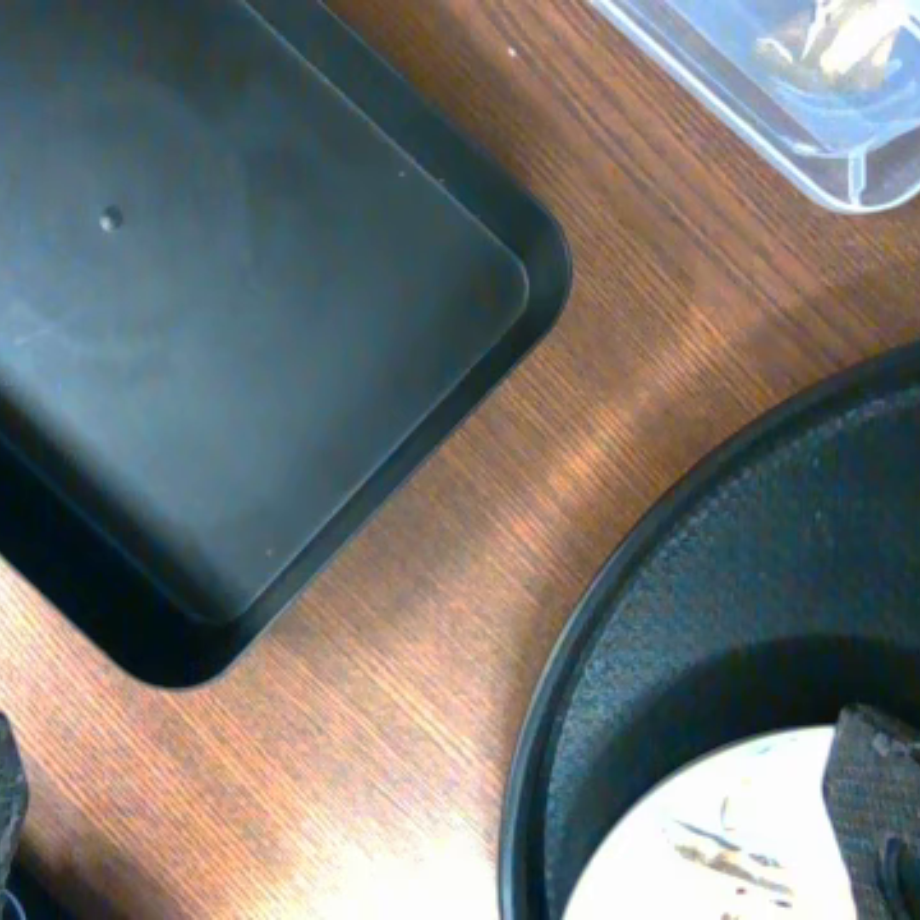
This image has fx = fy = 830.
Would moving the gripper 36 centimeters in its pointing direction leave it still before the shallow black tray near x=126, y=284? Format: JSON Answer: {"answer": false}
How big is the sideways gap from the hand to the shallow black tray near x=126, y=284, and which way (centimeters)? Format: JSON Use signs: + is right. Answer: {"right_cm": -10.4}
